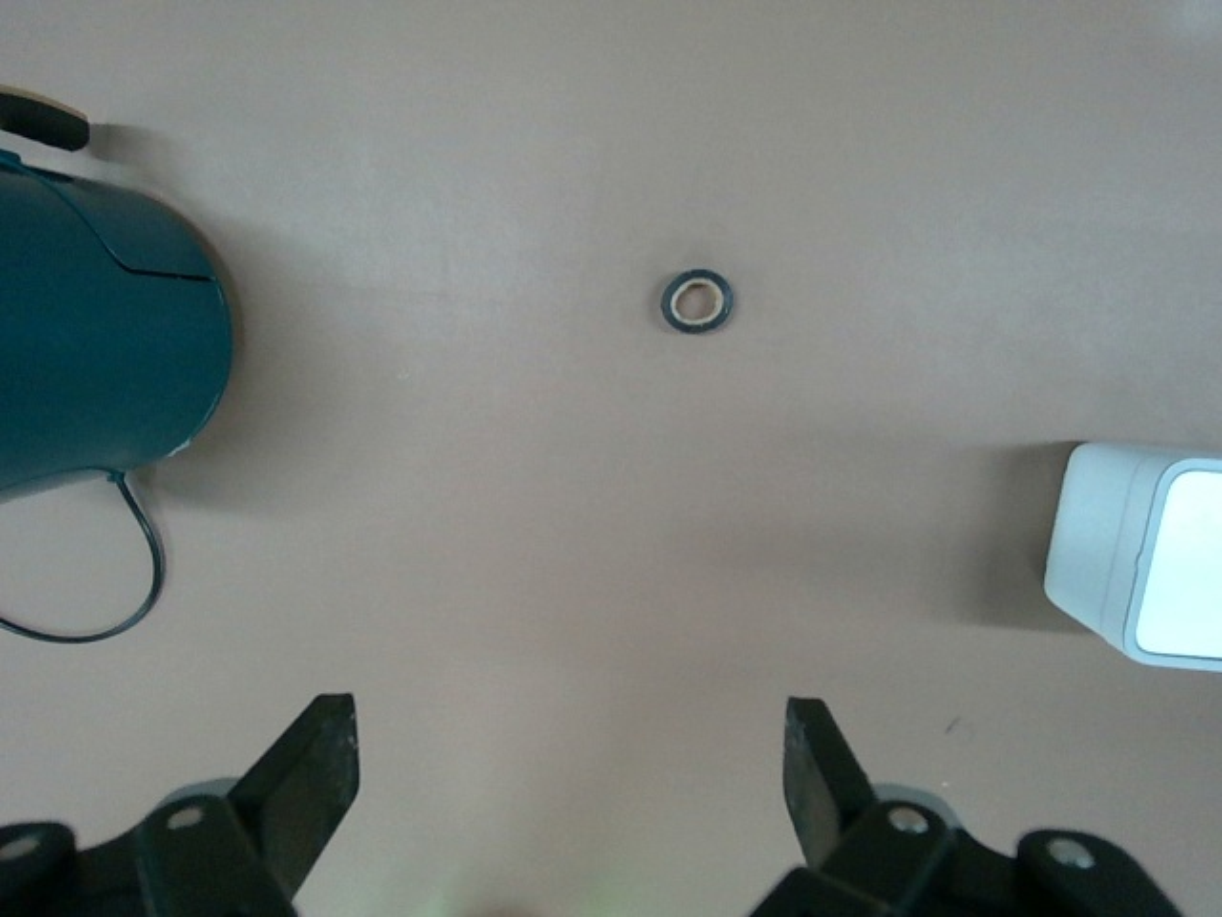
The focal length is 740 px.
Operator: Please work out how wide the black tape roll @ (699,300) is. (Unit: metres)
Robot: 0.058 meters, roughly.
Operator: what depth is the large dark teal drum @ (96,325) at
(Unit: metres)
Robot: 0.452 meters from the camera.
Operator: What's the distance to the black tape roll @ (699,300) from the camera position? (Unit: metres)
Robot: Roughly 0.595 meters from the viewpoint.
